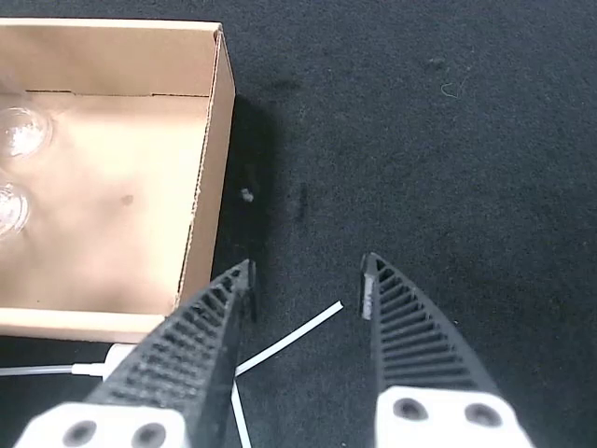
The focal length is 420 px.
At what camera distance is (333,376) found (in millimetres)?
191

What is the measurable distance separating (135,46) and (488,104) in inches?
7.57

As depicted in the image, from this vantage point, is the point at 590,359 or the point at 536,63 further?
the point at 536,63

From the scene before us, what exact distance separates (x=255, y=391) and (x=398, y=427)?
0.12 meters

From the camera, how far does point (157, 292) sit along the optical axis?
0.21m

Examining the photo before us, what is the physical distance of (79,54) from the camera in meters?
0.22

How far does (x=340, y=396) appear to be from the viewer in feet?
0.62

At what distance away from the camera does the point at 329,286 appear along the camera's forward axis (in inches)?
8.13

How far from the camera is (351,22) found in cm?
26.9

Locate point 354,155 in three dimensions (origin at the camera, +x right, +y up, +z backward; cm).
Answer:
(3.3, 3.5, -23.3)

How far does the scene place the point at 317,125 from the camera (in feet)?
0.79

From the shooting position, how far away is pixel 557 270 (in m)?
0.20

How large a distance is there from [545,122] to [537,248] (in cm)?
7.5

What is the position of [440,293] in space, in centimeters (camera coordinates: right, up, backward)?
(7.0, -3.5, -20.3)

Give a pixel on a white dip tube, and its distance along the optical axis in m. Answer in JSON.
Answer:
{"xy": [286, 340], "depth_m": 0.198}

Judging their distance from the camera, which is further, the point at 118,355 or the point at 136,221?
the point at 136,221

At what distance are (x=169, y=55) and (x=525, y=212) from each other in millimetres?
198
